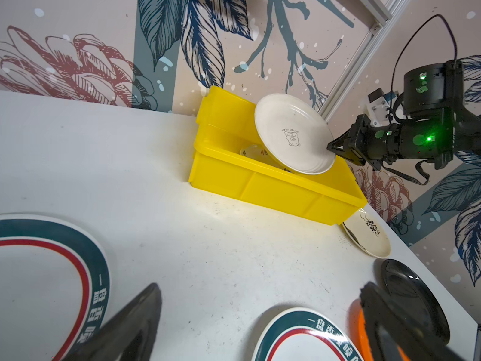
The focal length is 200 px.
- Estimate the left/right move needed to align the gripper with the yellow plastic bin at <324, 198>. In cm, please. Digits only. Use signs: + is right.
= 13.7
- Estimate the left/right move needed to align the gripper with the pale plate at <294, 132>. In cm, please. Digits only. Use signs: + is right.
= 8.2
- gripper pushed 20 centimeters where it points... still short of the pale plate at <294, 132>?
= Yep.
- Along the gripper's axis, how far is the yellow plastic bin at <324, 198> ahead of the jaws in cm? Digits only.
= 29.2
